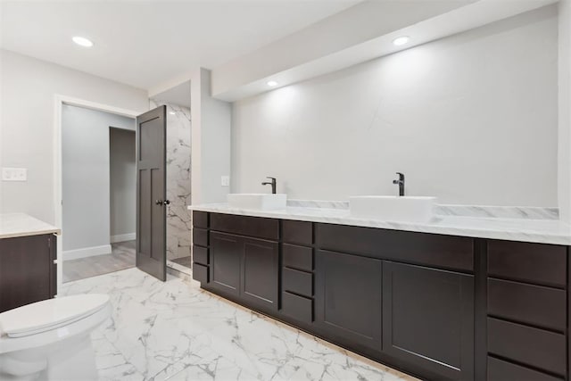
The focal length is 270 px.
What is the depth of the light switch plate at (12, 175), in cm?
268.4
